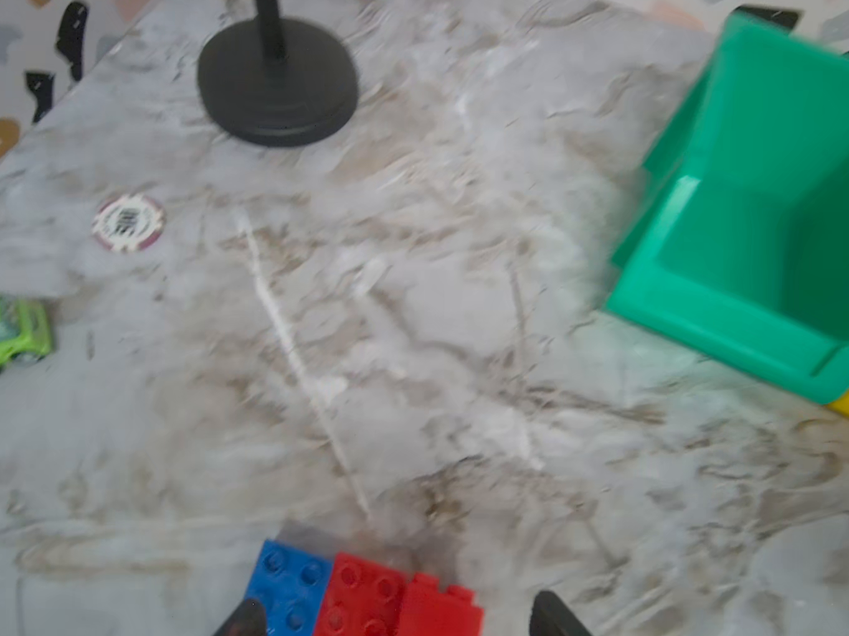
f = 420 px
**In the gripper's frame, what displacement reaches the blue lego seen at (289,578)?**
1.8in to the left / 2.4in down / 2.4in forward

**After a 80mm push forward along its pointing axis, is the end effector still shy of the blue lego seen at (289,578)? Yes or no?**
no

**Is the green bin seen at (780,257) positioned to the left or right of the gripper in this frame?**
right

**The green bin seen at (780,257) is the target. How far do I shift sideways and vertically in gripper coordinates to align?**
10.0in to the right / 1.2in up

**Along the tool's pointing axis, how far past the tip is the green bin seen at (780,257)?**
about 8.7in

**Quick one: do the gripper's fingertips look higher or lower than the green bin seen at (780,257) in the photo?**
lower

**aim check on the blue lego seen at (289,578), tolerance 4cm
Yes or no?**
no

